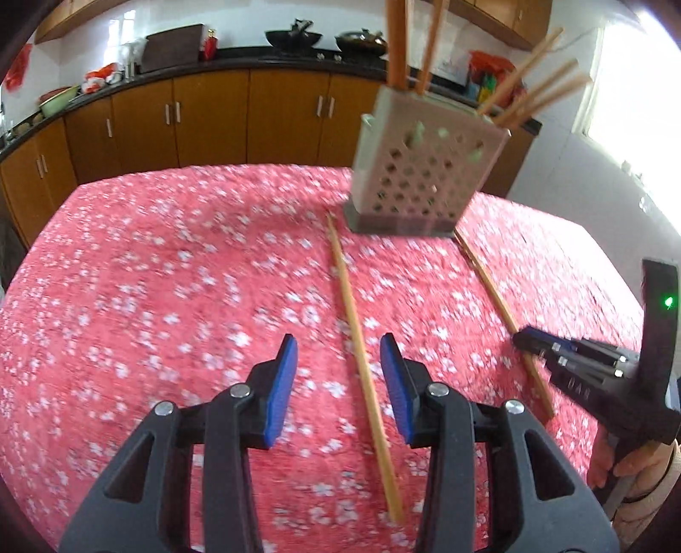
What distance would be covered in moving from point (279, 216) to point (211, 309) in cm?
12.2

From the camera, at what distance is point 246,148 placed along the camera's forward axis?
45.32 inches

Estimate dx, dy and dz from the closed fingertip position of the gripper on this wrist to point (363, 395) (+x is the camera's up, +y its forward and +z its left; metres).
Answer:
(-0.038, 0.019, -0.015)

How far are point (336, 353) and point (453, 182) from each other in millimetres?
191

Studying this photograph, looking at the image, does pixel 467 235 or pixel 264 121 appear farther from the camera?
pixel 264 121

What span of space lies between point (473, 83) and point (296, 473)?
7.454ft

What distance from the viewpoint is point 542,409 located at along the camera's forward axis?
150 millimetres

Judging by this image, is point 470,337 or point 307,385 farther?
point 470,337

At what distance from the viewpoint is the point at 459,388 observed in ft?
0.523

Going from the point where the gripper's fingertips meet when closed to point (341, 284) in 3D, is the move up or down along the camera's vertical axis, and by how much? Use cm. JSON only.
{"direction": "up", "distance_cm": 3.0}

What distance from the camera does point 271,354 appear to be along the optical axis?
157mm

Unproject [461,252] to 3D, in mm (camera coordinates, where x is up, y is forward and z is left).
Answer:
(29, 272, -137)

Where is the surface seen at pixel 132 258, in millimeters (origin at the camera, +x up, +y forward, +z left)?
(18, 183, 189)

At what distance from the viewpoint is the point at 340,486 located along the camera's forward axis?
0.355 feet

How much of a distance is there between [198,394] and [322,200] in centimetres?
23.2

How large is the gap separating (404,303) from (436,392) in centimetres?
13.5

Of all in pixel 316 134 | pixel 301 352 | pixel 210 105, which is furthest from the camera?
pixel 316 134

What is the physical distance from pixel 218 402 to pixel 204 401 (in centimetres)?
8.0

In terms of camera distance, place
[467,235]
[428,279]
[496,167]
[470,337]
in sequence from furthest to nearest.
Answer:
[496,167], [467,235], [428,279], [470,337]

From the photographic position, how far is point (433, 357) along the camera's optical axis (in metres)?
0.175

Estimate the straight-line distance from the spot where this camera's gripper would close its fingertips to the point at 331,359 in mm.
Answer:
37

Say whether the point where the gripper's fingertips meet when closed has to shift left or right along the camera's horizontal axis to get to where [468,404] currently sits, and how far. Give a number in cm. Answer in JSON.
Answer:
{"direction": "right", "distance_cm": 4.0}

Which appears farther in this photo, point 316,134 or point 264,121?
point 316,134

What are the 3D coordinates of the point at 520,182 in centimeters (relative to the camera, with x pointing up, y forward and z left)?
(74.4, 158.1, -140.7)

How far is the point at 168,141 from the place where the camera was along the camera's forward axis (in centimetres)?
97.9

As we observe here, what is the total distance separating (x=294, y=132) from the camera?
115.7 cm

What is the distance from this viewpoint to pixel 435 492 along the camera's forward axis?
4.0 cm
